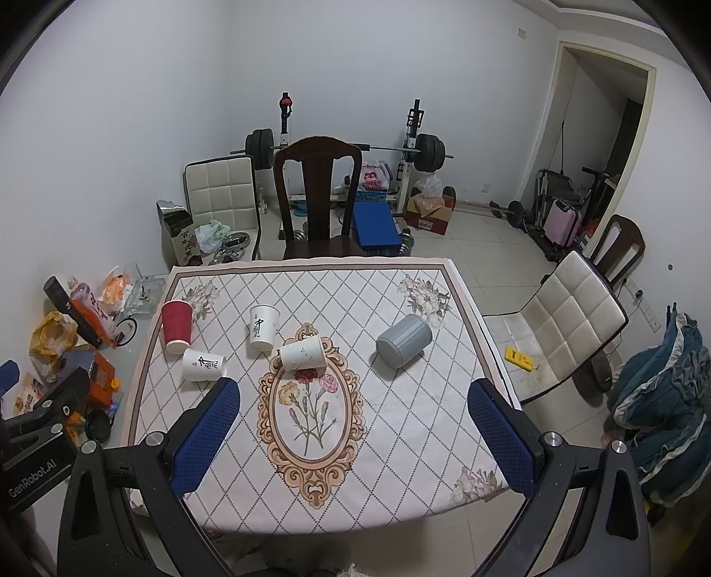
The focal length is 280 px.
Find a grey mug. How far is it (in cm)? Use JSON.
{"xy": [403, 341], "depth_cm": 54.1}
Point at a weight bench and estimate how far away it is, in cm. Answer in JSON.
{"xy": [377, 225], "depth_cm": 180.6}
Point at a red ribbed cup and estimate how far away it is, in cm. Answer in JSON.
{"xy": [176, 327], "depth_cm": 52.9}
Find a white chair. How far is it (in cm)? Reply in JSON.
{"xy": [564, 323], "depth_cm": 86.4}
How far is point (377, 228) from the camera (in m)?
1.783
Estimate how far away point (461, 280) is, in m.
0.788
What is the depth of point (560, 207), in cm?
198.9
